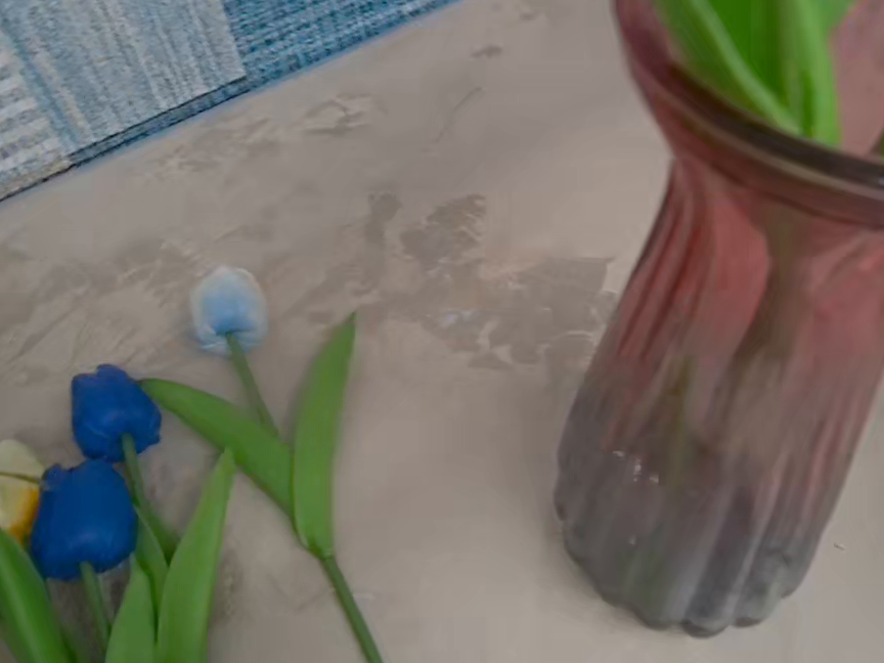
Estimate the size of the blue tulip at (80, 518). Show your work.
Real span ≈ 3.7 cm
Opposite edges: (71, 468), (89, 565)
Span in pixels = √((89 − 71)² + (565 − 468)²) = 99 px
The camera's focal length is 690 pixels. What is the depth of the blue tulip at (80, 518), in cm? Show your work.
Depth = focal length × real span ÷ span in pixels = 690 × 3.7 ÷ 99 = 25.8 cm
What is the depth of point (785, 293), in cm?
14.6
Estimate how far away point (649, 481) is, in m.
0.213
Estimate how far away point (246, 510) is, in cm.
30.3
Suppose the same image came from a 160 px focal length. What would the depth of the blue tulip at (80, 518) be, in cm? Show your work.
Depth = focal length × real span ÷ span in pixels = 160 × 3.7 ÷ 99 = 6.0 cm
